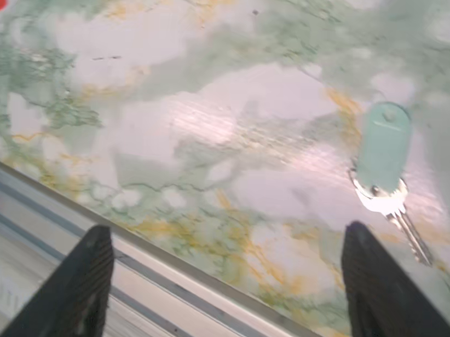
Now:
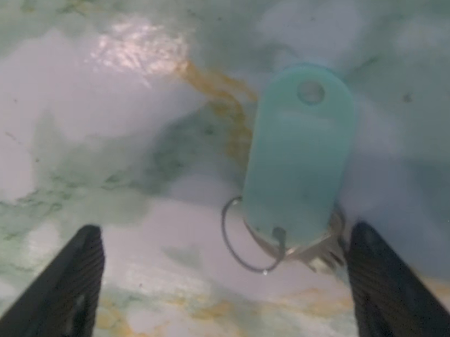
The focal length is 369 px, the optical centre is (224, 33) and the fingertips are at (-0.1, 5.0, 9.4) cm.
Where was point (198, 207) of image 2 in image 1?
[318, 165]
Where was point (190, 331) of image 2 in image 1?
[288, 247]
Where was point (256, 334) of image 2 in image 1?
[329, 255]
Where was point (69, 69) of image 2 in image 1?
[275, 81]
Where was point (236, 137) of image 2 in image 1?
[347, 130]
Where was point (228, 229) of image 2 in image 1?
[331, 181]
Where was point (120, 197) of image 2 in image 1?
[276, 152]
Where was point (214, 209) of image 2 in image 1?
[327, 168]
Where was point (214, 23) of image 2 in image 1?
[351, 75]
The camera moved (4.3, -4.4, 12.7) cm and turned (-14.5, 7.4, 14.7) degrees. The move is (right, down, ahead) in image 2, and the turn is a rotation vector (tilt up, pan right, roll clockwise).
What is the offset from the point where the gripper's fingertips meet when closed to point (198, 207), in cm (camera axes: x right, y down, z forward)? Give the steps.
Same point in image 1: (318, 165)
Lens distortion: small
Without the rotation = (318, 165) rotated by (14.5, -7.4, -14.7) degrees = (282, 45)
Disparity in y = 45 - 207 = -162 px
Pixels from centre = 45 - 33 = 12 px
Depth = (focal length * move down - pixels from centre * move ahead) / disparity = (369 * (-4.4) - 12 * 12.7) / (-162) = (-1623.6 - 152.4) / (-162) = -1776 / (-162) = 11.0 cm
Right of the camera ≈ -0.8 cm
Down from the camera ≈ 4.8 cm
From the fingertips = (right, down, depth) - fingertips = (-0.8, 4.8, 11.0) - (-0.1, 5.0, 9.4) = (-0.7, -0.2, 1.6) cm
If I closed now, would that point be between the fingertips? maybe
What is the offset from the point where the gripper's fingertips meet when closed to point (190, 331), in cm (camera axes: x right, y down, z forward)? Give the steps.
Same point in image 1: (288, 247)
Lens distortion: small
Without the rotation = (288, 247) rotated by (14.5, -7.4, -14.7) degrees = (271, 120)
Disparity in y = 120 - 331 = -211 px
Pixels from centre = 120 - 33 = 87 px
Depth = (focal length * move down - pixels from centre * move ahead) / disparity = (369 * (-4.4) - 87 * 12.7) / (-211) = (-1623.6 - 1104.9) / (-211) = -2728.5 / (-211) = 12.9 cm
Right of the camera ≈ -1.2 cm
Down from the camera ≈ 9.8 cm
From the fingertips = (right, down, depth) - fingertips = (-1.2, 9.8, 12.9) - (-0.1, 5.0, 9.4) = (-1.1, 4.8, 3.5) cm
If I closed now, would that point be between the fingertips? no
